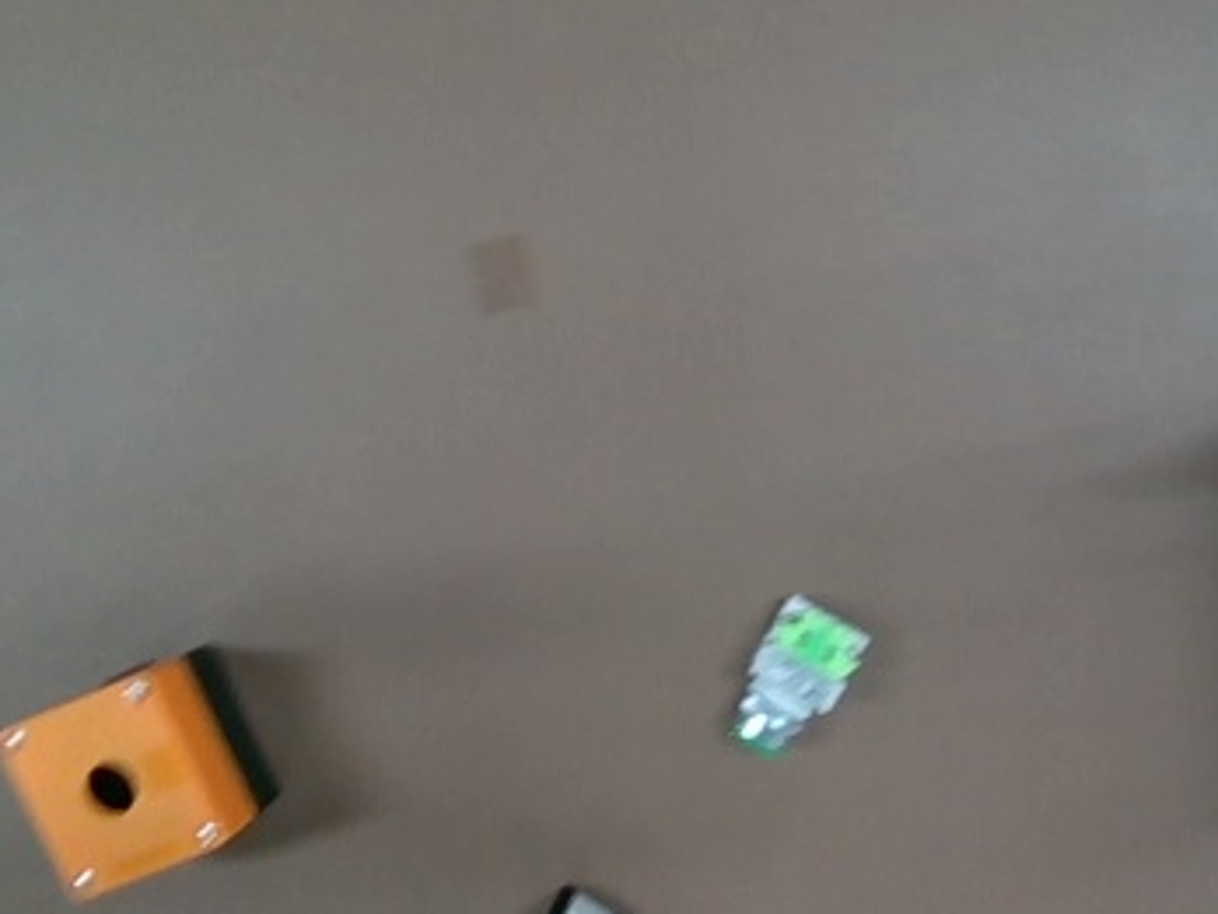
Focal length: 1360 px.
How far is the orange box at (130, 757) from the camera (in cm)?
55.1
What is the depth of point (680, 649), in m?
0.59
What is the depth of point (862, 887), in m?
0.61
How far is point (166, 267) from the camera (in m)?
0.57
